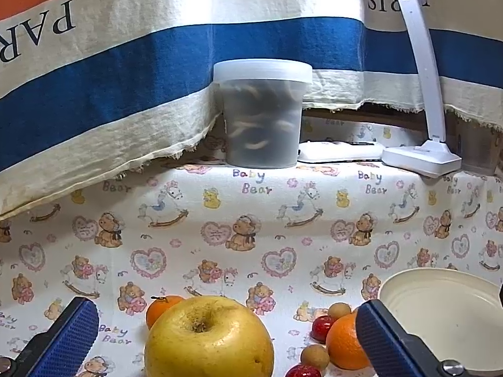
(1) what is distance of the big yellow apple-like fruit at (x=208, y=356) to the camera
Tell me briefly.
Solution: About 154 mm from the camera.
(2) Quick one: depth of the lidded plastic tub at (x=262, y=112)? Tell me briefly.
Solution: 279 mm from the camera.
